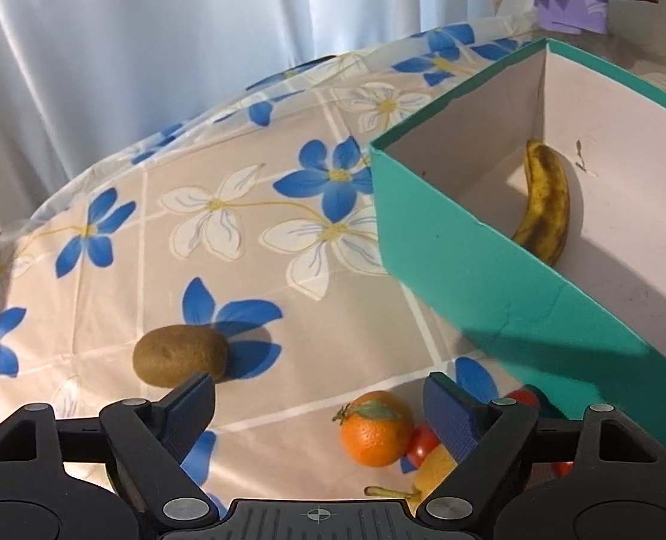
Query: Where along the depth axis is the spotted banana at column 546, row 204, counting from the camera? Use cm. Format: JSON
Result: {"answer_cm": 29.3}
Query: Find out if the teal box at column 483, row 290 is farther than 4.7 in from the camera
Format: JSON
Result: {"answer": true}
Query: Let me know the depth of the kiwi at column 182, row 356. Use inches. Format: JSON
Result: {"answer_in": 10.4}
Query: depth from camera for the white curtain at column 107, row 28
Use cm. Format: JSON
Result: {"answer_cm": 38.7}
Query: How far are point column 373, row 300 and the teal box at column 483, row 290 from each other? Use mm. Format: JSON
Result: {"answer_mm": 97}
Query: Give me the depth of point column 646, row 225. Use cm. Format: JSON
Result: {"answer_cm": 30.5}
